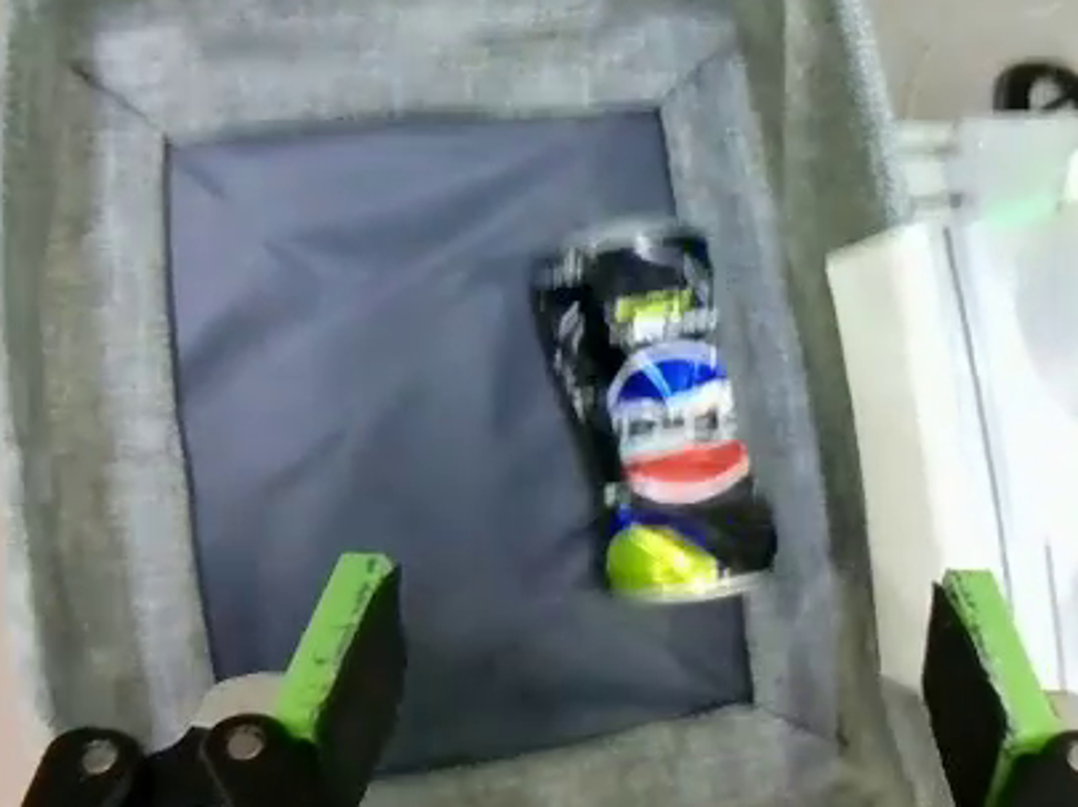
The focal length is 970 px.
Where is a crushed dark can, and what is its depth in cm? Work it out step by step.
Pixel: (626, 299)
Edges: (610, 227), (697, 598)
Apparent size = √((697 − 610)² + (598 − 227)²) = 381 px
Real size ≈ 10.2 cm
Depth = focal length × real size ÷ apparent size = 970 × 10.2 ÷ 381 = 26.0 cm
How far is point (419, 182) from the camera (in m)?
0.298
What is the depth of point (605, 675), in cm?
27.9
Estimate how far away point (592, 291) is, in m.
0.262
